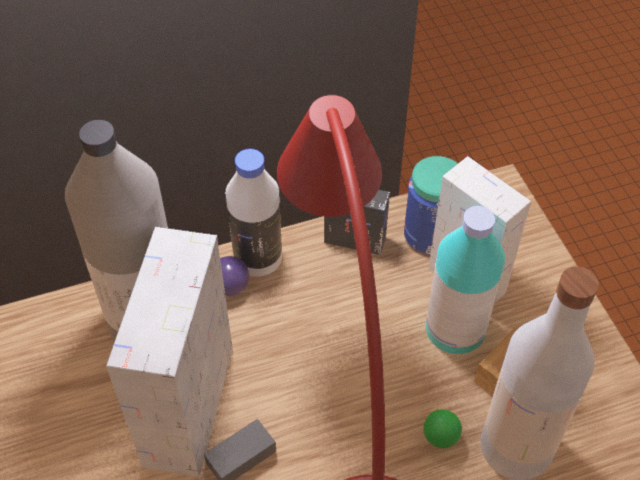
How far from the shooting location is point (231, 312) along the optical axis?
43.32 inches

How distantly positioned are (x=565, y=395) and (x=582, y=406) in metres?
0.210

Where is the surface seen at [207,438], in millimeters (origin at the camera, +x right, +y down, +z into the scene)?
(-117, 206, 995)

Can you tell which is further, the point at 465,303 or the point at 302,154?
the point at 465,303

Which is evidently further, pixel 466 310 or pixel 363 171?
pixel 466 310

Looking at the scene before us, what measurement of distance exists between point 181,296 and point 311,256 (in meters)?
0.311

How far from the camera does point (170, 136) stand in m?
1.470

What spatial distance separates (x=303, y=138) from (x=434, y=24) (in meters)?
1.629

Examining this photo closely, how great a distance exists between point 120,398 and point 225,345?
7.08 inches

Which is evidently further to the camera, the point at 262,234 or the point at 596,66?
the point at 596,66

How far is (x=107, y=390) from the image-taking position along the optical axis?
104.0cm

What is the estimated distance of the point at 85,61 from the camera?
1305 mm

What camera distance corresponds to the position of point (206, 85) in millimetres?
1415

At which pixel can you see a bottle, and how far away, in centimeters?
(541, 382), 82.8 centimeters

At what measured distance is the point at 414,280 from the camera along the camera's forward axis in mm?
1127

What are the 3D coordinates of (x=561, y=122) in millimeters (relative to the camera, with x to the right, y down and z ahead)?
(550, -268, 2188)

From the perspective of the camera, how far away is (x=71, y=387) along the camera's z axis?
41.04 inches

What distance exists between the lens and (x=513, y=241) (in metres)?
1.019
